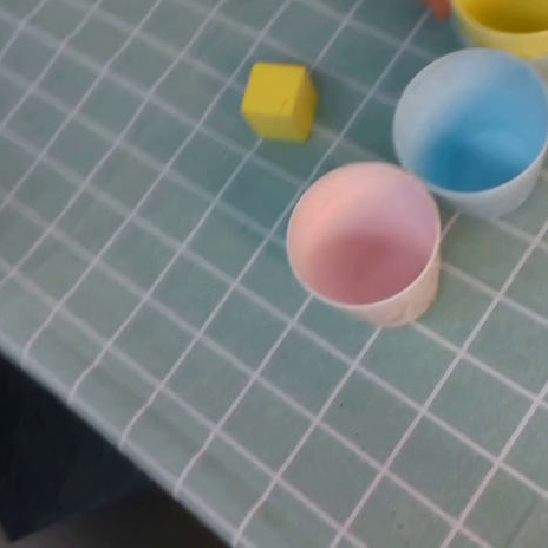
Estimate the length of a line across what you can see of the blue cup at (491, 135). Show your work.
True size: about 8.0 cm
Edge pixels: (414, 78), (539, 171)
Apparent size = sqrt((539 - 414)^2 + (171 - 78)^2) = 156 px
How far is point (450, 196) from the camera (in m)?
0.350
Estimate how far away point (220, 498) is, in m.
0.426
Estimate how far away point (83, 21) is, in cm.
56.8
